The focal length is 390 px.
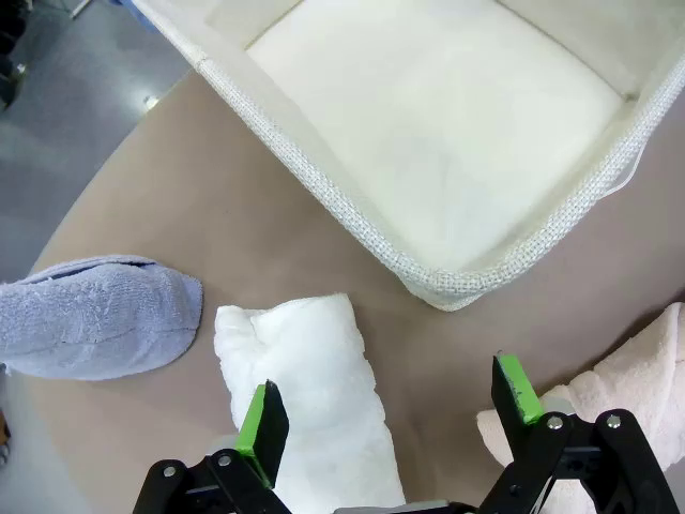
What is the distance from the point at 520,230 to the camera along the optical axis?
227 millimetres

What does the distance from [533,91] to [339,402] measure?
0.24 metres

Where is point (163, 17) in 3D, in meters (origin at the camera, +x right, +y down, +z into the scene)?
(-0.089, -0.122, 0.153)

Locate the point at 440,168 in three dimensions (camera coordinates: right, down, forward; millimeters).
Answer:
(65, -61, 244)

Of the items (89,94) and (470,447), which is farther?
(89,94)

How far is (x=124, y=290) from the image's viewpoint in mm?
194

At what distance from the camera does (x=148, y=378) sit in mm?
284

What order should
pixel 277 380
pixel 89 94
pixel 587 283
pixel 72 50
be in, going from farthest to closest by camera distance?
pixel 72 50
pixel 89 94
pixel 587 283
pixel 277 380

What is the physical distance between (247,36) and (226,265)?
0.19 meters

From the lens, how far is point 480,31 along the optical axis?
246 millimetres

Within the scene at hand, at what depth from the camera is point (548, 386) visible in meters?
0.21

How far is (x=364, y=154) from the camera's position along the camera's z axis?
10.12 inches

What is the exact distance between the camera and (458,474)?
22.2 cm

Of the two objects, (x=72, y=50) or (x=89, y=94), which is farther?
(x=72, y=50)

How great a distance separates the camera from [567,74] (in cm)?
22.7

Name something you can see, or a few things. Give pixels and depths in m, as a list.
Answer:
- light blue cone (97, 315): 0.175 m

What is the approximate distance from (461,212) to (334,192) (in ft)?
0.48

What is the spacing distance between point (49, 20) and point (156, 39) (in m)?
1.69
